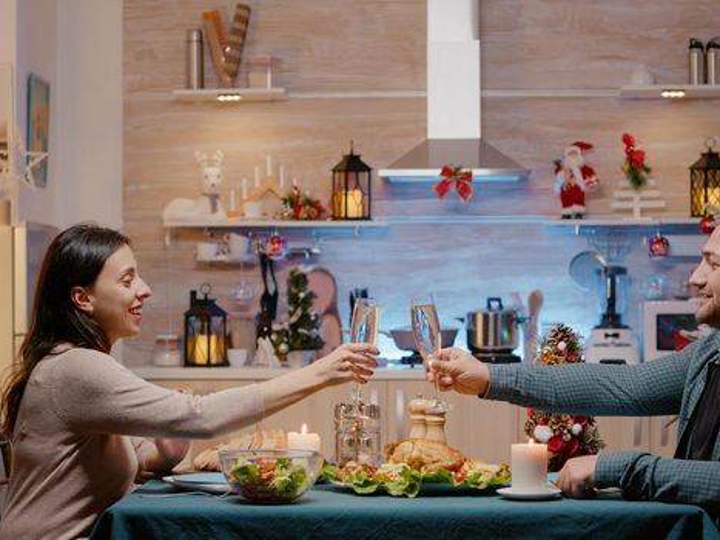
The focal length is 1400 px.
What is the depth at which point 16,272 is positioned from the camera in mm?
5875

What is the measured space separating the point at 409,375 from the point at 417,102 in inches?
56.8

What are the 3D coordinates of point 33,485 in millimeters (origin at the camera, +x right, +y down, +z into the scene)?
(-630, 415, 2700)

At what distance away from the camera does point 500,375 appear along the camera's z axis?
2.88 metres

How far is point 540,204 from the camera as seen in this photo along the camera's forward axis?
22.5 ft

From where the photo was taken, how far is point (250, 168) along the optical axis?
6.95 m

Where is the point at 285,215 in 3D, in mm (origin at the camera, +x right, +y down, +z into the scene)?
(-358, -265, 6762)

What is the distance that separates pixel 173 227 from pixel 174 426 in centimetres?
444

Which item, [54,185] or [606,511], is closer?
[606,511]

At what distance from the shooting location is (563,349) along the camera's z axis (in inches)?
130

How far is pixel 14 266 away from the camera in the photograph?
587 centimetres

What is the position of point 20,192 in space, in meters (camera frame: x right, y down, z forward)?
(-1.55, -0.36, 6.41)

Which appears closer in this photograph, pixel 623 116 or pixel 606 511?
pixel 606 511

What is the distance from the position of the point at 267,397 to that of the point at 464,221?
4.32 metres

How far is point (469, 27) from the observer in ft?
21.5

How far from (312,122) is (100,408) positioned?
4.41 meters

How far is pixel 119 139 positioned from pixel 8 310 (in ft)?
4.70

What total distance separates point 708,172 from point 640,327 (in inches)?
32.2

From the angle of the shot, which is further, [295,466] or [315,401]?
[315,401]

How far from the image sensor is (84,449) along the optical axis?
2.70m

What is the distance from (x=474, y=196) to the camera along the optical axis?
6889 mm
